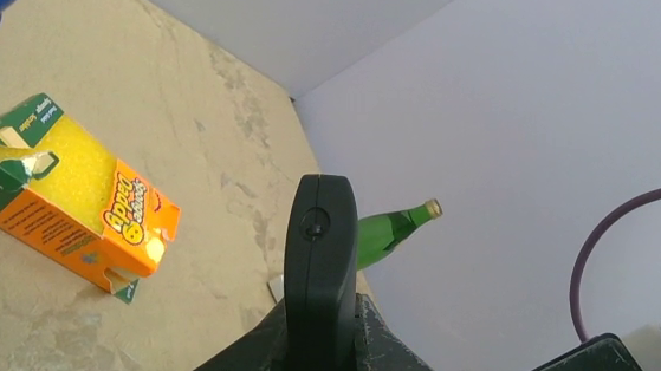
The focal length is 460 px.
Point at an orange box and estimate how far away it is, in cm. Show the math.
Pixel: (71, 208)
Endpoints: (28, 245), (108, 151)
Apparent span = √((108 - 28)² + (245 - 151)²) = 123 px
Physical span ≈ 7.9 cm
Depth = focal length · physical span / apparent span = 460 · 7.9 / 123 = 29.5 cm
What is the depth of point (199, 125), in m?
0.540
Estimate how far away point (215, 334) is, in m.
0.407
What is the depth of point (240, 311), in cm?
45.4
